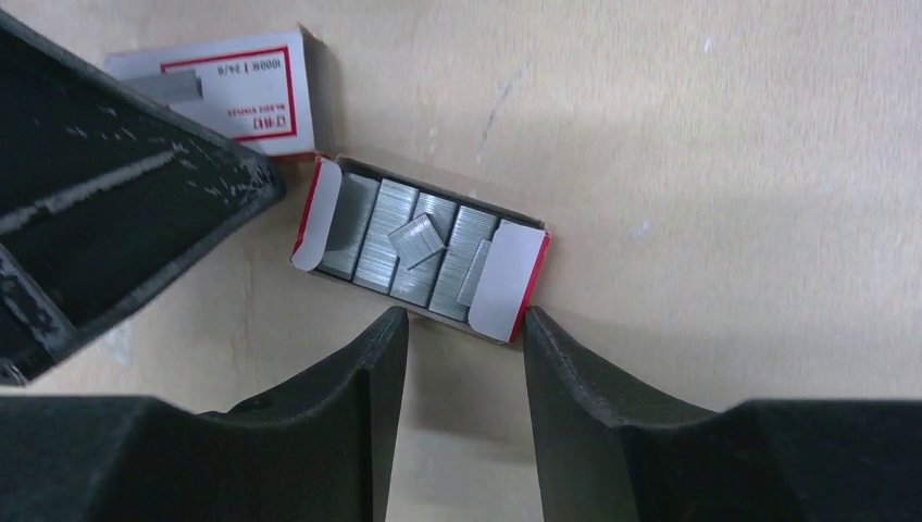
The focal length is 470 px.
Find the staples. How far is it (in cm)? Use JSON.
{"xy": [405, 241], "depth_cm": 14.5}
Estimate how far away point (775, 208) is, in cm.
14.3
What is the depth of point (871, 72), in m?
0.14
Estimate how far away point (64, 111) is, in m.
0.10
